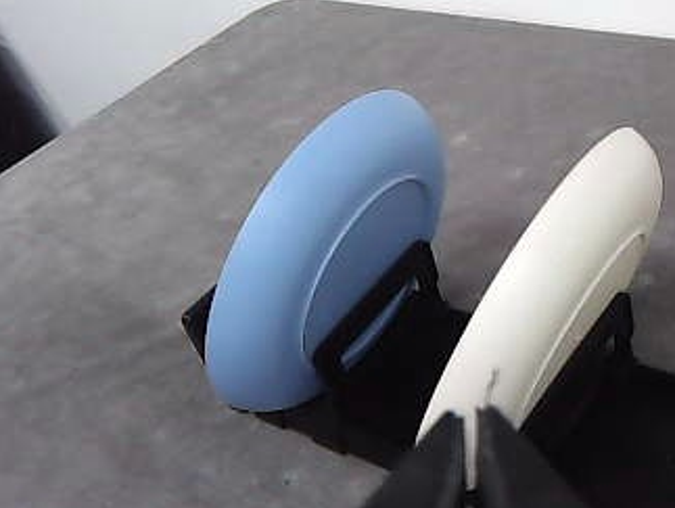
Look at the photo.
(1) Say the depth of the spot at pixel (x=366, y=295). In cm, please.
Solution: 54.3 cm
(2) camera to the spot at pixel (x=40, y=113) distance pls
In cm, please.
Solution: 184.3 cm
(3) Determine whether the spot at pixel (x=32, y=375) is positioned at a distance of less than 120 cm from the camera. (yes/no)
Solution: yes
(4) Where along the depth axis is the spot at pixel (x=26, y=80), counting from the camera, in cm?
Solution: 179.4 cm
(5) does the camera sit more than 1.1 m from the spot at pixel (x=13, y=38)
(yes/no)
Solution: yes
